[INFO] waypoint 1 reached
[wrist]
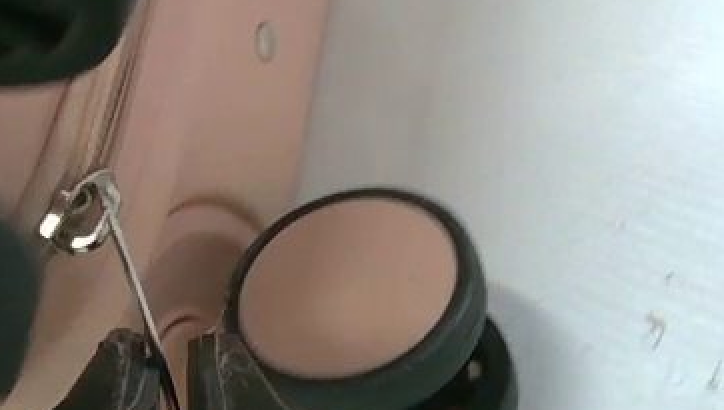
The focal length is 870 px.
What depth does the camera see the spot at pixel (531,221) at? ~231 millimetres
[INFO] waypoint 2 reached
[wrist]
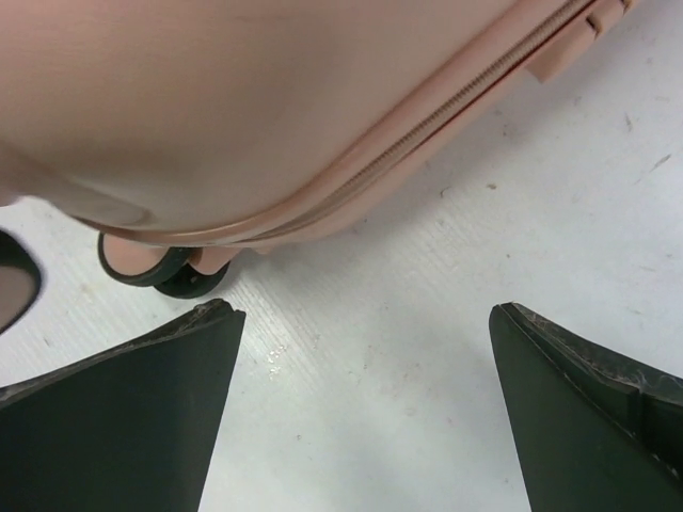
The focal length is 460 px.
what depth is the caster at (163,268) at ~247 millimetres
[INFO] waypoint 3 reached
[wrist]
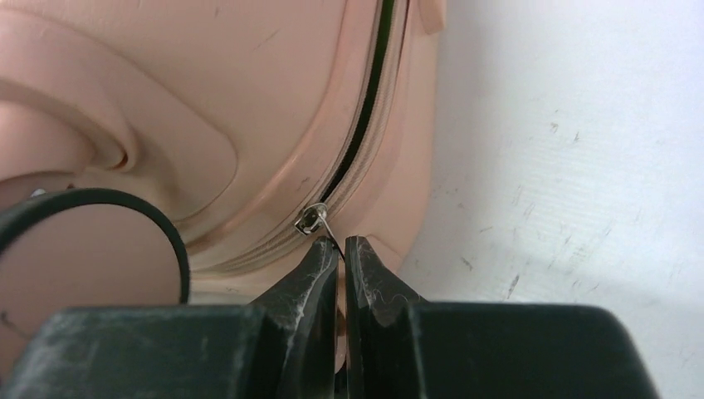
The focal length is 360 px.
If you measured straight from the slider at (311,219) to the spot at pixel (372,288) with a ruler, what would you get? ~84 millimetres
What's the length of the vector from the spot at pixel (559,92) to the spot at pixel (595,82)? ~21 millimetres
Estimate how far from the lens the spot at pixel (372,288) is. ~88 millimetres
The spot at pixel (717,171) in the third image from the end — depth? ~222 millimetres
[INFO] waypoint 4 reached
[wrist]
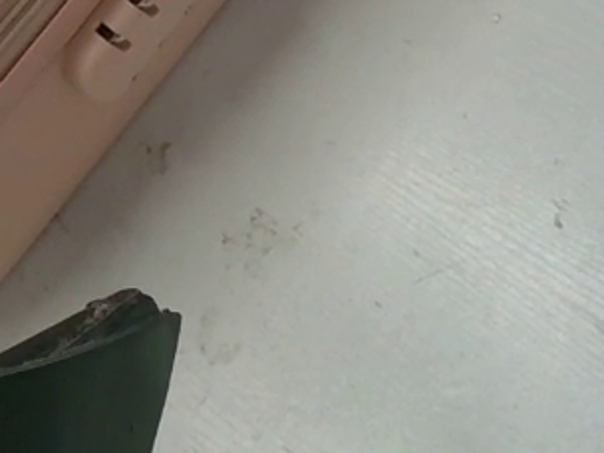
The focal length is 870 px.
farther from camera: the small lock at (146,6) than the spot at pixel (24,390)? yep
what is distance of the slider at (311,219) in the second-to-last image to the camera ~168 millimetres
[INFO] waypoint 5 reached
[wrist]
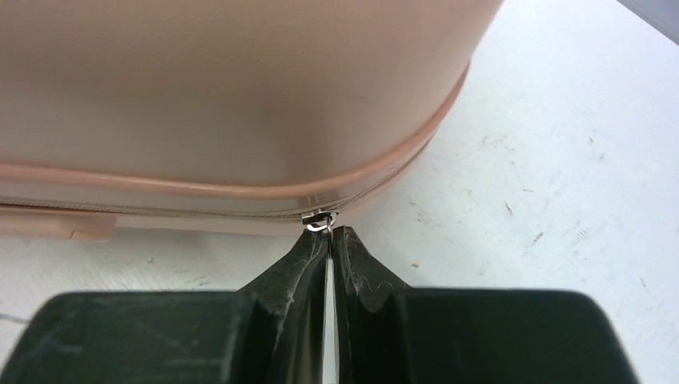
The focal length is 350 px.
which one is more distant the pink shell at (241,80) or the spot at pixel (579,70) the spot at pixel (579,70)
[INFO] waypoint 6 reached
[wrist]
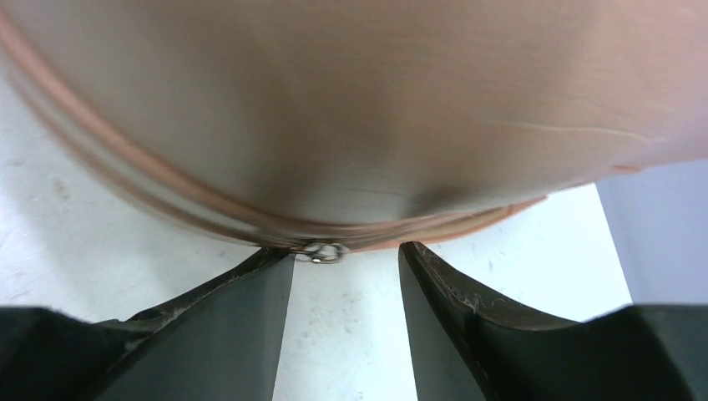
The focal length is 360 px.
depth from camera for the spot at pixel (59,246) ~170 millimetres
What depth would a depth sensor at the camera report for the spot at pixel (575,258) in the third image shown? ~196 millimetres
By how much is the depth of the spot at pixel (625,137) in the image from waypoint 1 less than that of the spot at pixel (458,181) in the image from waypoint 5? 39 millimetres
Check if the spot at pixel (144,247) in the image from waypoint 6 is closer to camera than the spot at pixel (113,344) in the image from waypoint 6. nope
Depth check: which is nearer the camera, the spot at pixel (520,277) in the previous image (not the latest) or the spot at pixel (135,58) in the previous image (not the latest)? the spot at pixel (135,58) in the previous image (not the latest)
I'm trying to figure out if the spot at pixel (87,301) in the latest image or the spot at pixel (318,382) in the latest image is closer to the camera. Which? the spot at pixel (87,301) in the latest image
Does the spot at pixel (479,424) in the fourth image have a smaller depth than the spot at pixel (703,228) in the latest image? yep
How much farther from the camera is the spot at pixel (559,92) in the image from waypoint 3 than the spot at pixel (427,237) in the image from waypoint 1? 59 millimetres
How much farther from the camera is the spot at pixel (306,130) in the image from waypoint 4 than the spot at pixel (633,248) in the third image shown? 196 millimetres
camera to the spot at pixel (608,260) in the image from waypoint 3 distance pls ~188 millimetres
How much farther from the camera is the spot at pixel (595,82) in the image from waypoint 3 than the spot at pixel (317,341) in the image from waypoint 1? 58 millimetres
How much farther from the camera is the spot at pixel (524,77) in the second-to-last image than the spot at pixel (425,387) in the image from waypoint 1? 142 millimetres
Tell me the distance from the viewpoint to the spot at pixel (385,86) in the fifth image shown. ~100 millimetres
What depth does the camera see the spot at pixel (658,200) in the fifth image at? ~285 millimetres
